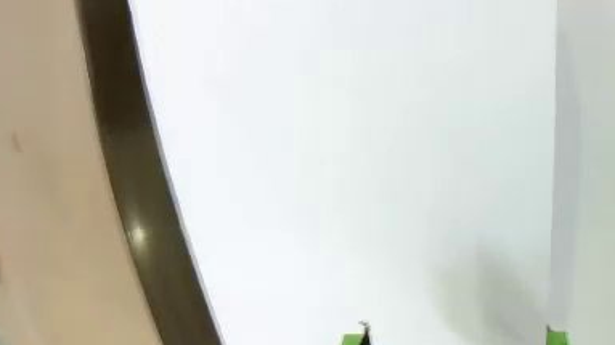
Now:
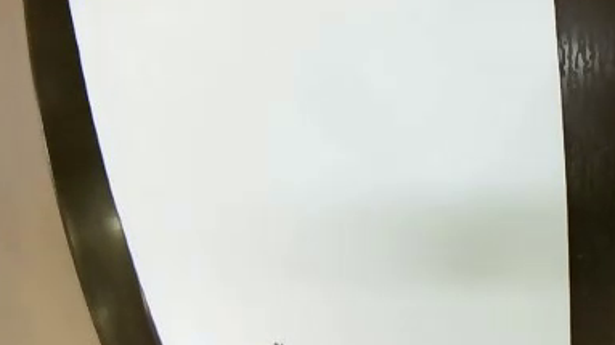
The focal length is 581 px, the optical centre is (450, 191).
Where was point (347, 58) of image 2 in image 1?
[424, 56]
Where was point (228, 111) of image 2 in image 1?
[291, 95]
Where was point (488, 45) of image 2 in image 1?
[587, 62]
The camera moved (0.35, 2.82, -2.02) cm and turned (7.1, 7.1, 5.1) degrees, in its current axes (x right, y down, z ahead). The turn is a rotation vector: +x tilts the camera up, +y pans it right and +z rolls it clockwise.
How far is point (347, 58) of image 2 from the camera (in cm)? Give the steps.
In image 1: (424, 56)
Lens distortion: small
Corrected for the turn = (424, 56) rotated by (-7.1, -7.1, -5.1) degrees = (344, 135)
Disparity in y = 135 - 58 = 77 px
Pixels from centre = 135 - 191 = -56 px
Depth = (focal length * move down - pixels from centre * move ahead) / disparity = (581 * 2.82 - (-56) * (-2.02)) / 77 = (1638.42 - 113.12) / 77 = 1525.3 / 77 = 19.8 cm
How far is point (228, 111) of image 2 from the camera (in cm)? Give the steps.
In image 1: (291, 95)
Lens distortion: too large to triangulate
Estimated depth ~ 21.7 cm
